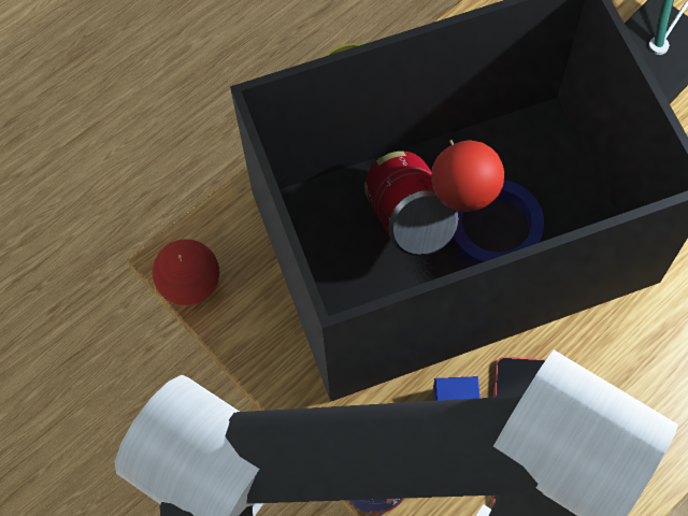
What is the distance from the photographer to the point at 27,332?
212.3 centimetres

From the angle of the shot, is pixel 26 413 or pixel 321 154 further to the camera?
pixel 26 413

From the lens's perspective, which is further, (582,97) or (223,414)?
(582,97)

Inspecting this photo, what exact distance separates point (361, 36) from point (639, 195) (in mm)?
1303

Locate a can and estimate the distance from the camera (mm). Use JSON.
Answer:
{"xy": [409, 203], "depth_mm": 1125}

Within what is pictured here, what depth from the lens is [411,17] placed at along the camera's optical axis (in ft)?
7.851

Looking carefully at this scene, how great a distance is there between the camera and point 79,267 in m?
2.175

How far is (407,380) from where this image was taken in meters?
1.175

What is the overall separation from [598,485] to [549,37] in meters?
0.698

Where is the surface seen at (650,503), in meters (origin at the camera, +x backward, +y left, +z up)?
(-1.117, -0.306, -0.245)

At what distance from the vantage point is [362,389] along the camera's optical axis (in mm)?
1169

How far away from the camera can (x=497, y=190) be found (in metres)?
1.095

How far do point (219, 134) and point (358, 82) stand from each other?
119.6 cm

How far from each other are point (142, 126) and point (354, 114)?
1.204 m

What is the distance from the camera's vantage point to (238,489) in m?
0.632

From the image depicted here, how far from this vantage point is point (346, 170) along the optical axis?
1.273 metres

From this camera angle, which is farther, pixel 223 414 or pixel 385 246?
pixel 385 246

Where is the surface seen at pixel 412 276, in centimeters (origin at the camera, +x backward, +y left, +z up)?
(-121.9, -7.4, -2.0)
